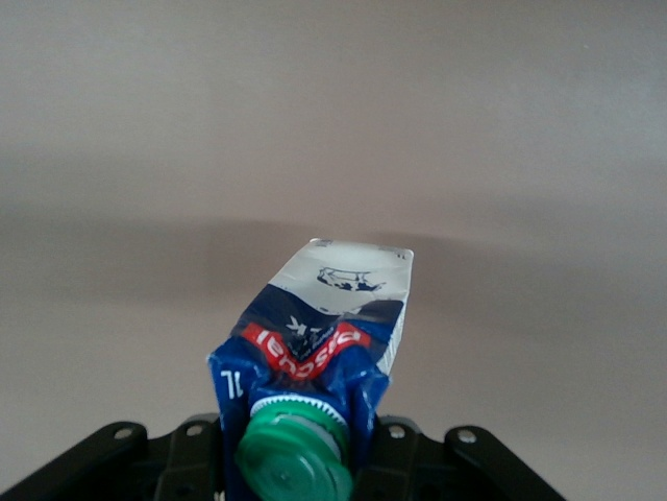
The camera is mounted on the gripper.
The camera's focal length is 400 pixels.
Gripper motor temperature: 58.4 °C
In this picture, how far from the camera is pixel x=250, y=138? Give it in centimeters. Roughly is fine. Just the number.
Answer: 41
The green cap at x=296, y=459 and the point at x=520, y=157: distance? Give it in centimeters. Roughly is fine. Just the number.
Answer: 40
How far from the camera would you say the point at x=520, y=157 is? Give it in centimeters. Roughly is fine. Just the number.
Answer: 41
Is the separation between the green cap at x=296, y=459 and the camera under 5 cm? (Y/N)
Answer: N
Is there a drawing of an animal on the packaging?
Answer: Yes, there is a small drawing of an animal on it.
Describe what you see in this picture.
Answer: A gripper with two black fingers is at the bottom of the view, with a carton between them. The carton is blue and white with red lettering and a green screw cap, and it appears upside down. Behind it is a plain beige-grey surface with soft shadows.
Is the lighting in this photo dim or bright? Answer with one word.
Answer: Dim
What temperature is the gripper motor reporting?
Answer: The gripper motor is reporting 58.4 °C.
